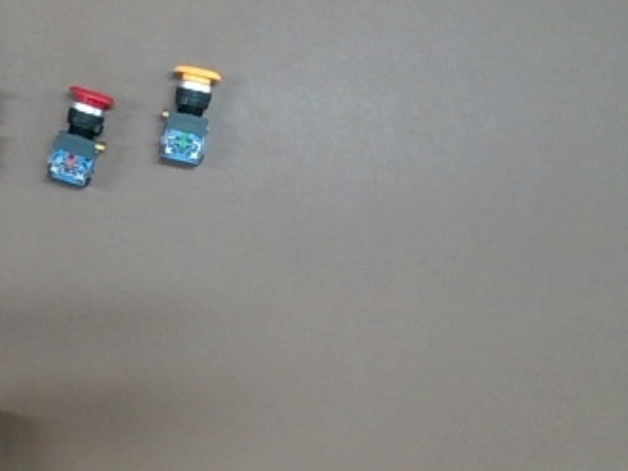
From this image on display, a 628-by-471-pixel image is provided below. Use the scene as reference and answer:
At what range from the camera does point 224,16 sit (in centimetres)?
61.3

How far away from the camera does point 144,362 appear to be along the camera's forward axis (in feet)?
2.047

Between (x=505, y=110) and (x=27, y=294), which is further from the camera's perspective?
(x=505, y=110)

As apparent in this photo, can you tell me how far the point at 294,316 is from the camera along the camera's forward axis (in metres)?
0.644

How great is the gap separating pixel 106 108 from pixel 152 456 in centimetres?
30.6

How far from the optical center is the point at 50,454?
24.22 inches

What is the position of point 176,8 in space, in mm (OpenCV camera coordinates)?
(-115, -189, 606)

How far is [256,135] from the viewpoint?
626 mm

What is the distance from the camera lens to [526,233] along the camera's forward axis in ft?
2.211

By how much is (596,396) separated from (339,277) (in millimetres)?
261

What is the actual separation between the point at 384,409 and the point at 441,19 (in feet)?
1.118

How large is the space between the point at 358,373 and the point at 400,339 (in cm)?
4.7

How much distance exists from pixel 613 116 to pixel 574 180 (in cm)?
6.4

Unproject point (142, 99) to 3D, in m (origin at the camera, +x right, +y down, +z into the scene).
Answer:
(-0.144, -0.115, 0.607)

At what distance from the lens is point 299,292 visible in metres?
0.643

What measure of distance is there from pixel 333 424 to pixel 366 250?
158mm

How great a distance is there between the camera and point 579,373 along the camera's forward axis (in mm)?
693

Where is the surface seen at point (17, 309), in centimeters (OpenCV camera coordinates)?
(-25.5, 6.4, 60.1)

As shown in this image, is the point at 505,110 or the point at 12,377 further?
the point at 505,110

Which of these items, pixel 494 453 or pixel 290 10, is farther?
pixel 494 453

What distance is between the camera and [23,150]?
0.593 meters
